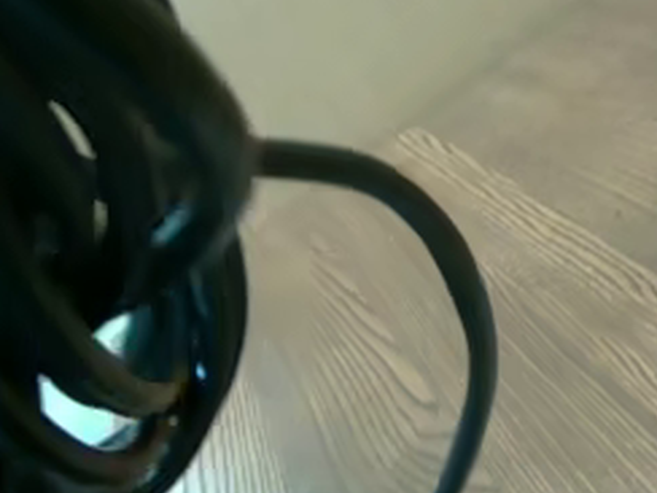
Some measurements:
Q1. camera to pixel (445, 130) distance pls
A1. 93.7 cm

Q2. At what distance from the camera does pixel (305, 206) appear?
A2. 98.4 cm

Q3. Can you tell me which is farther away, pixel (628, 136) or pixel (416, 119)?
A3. pixel (416, 119)

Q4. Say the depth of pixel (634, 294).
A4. 55.8 cm

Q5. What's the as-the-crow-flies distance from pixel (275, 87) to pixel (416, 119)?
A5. 16.3 cm

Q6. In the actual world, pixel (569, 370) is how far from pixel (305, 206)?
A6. 49.6 cm

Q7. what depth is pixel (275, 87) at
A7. 98.0 cm

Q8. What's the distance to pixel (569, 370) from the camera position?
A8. 53.5 cm

